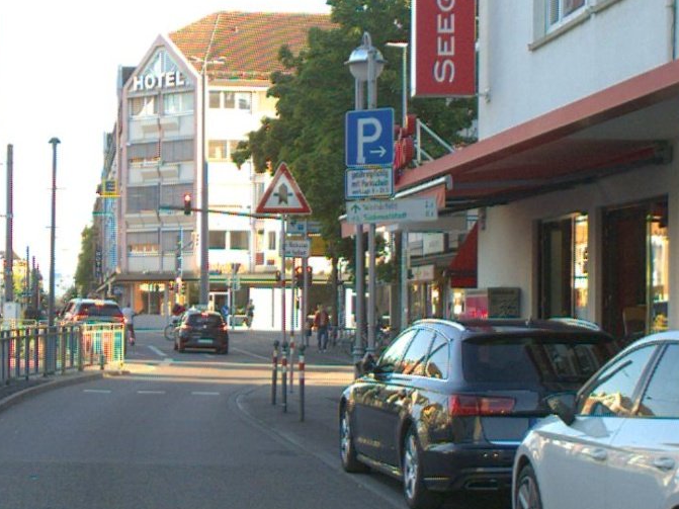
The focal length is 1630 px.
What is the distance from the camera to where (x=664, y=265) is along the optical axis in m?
20.6

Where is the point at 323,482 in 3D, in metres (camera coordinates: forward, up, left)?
(14.88, -1.97, 0.15)

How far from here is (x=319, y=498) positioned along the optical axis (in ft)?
44.7

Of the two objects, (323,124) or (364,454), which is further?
(323,124)

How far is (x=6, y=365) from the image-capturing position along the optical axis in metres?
27.9

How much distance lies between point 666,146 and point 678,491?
12318 mm

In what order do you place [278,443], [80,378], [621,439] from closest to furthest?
[621,439] < [278,443] < [80,378]

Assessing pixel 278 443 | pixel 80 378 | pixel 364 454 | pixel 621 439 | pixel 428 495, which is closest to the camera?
pixel 621 439

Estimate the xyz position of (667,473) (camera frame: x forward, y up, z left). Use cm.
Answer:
(798, -99, -153)

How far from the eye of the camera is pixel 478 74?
1101 inches

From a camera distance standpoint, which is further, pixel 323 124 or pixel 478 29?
pixel 323 124

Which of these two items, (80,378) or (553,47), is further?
(80,378)

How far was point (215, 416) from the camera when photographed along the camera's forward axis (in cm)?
2366

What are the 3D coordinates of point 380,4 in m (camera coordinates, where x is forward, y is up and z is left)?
(47.98, 6.86, -1.16)

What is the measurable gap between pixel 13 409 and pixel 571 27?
962 cm

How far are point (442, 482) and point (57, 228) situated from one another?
2150cm

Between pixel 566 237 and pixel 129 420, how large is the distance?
30.7ft

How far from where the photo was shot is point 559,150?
21.0 m

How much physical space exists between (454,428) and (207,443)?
6911 mm

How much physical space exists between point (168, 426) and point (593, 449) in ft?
41.4

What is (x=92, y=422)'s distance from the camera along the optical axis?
2179 centimetres

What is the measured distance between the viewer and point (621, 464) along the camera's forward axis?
856 centimetres

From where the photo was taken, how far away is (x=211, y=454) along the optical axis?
57.1 ft
